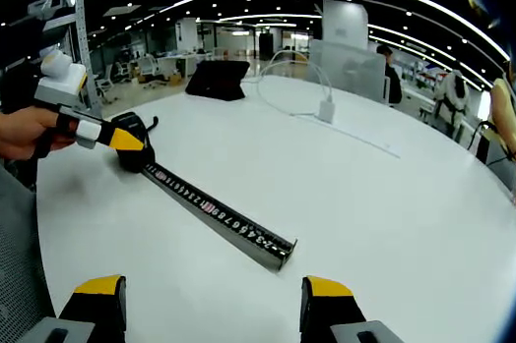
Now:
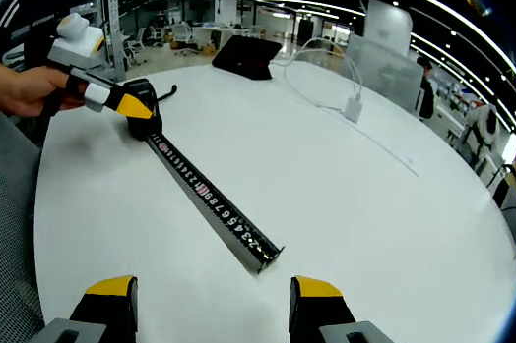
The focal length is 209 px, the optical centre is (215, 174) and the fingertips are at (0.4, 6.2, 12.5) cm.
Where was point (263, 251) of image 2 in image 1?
[279, 248]
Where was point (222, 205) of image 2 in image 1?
[230, 218]
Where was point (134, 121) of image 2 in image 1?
[127, 154]
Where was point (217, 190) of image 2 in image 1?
[222, 204]
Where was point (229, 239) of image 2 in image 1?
[245, 245]
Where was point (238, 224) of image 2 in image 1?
[250, 231]
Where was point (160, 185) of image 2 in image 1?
[163, 210]
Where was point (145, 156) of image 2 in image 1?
[143, 187]
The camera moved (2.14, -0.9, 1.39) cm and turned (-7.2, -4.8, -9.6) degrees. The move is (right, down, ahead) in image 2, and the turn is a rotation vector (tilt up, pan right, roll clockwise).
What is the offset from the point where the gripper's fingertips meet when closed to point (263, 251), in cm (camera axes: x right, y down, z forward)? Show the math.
In image 1: (279, 248)
Lens distortion: small
With the camera's turn undone = (279, 248) rotated by (7.2, 4.8, 9.6) degrees = (285, 232)
Parallax in x = 285 - 263 = 22 px
Pixels from centre = 285 - 215 = 70 px
Depth = (focal length · move right - pixels from centre · move ahead) / parallax = (209 · 2.14 - 70 · 1.39) / 22 = (447.26 - 97.3) / 22 = 349.96 / 22 = 15.9 cm
Right of the camera ≈ 3.9 cm
Down from the camera ≈ 6.2 cm
From the fingertips = (right, down, depth) - fingertips = (3.9, 6.2, 15.9) - (0.4, 6.2, 12.5) = (3.5, 0.0, 3.4) cm
Would the fingertips close on that exact spot? no
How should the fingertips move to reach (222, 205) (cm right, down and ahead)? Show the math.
In image 1: (230, 218)
Lens distortion: small
With the camera's turn undone = (230, 218) rotated by (7.2, 4.8, 9.6) degrees = (242, 195)
Parallax in x = 242 - 222 = 20 px
Pixels from centre = 242 - 215 = 27 px
Depth = (focal length · move right - pixels from centre · move ahead) / parallax = (209 · 2.14 - 27 · 1.39) / 20 = (447.26 - 37.53) / 20 = 409.73 / 20 = 20.5 cm
Right of the camera = (x - centre x) · depth / focal length = (222 - 215) · 20.5 / 209 = 0.7 cm
Down from the camera = (y - centre y) · depth / focal length = (205 - 174) · 20.5 / 209 = 3.0 cm
From the fingertips = (right, down, depth) - fingertips = (0.7, 3.0, 20.5) - (0.4, 6.2, 12.5) = (0.3, -3.2, 8.0) cm
Would the fingertips close on that exact spot? no
